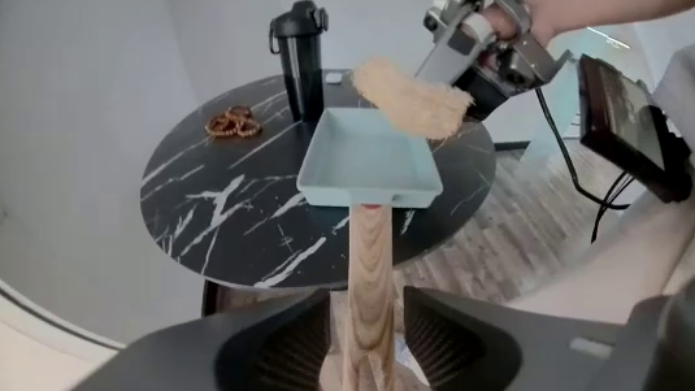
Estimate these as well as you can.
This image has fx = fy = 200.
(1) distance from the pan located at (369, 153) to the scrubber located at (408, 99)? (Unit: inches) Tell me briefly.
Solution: ~6.9 inches
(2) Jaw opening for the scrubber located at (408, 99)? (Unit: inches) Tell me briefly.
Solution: About 1.5 inches across.
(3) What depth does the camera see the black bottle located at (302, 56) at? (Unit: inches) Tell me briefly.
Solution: Roughly 11.6 inches.
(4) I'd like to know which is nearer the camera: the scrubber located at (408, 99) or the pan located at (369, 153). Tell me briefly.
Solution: It's the scrubber.
